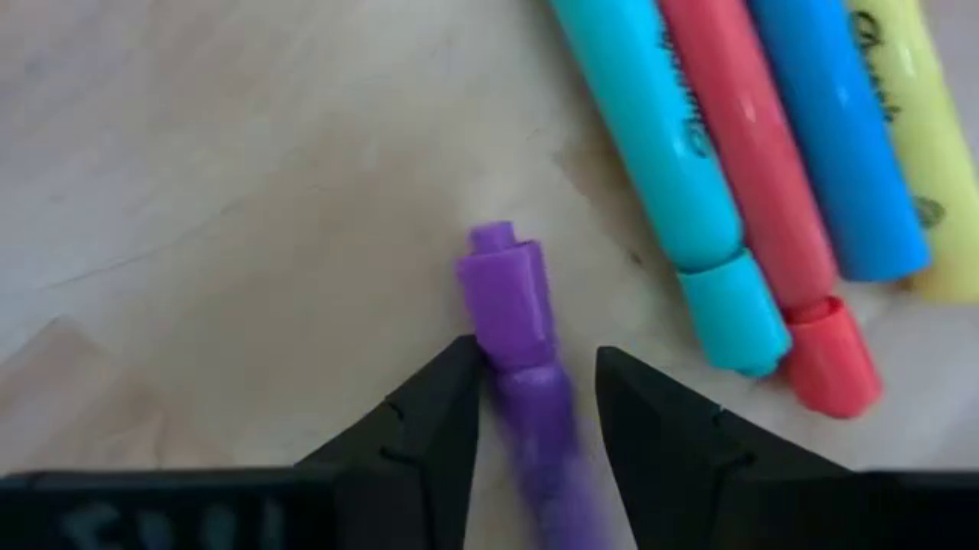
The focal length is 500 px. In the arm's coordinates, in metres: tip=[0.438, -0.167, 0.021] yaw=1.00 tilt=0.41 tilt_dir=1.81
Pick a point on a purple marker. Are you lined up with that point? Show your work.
Purple marker: at (520, 344)
Where the gripper would land: (539, 366)
Offset right in the image ≈ -0.008 m
Offset up in the image ≈ 0.008 m
Image right, in the arm's axes = (cos(yaw), sin(yaw)) = (cos(1.00), sin(1.00)) = (0.540, 0.841)
Image up, in the arm's axes = (-sin(yaw), cos(yaw)) = (-0.841, 0.540)
Move = offset right × image right + offset up × image up = -0.008 × (0.540, 0.841) + 0.008 × (-0.841, 0.540) = (-0.011, -0.002) m
New position = tip + move = (0.438, -0.167) + (-0.011, -0.002) = (0.427, -0.169) m
Length of the move = √((-0.011)² + (-0.002)²) = 0.011 m
Lined up (within 0.02 m)? 0.011 < 0.02, so yes
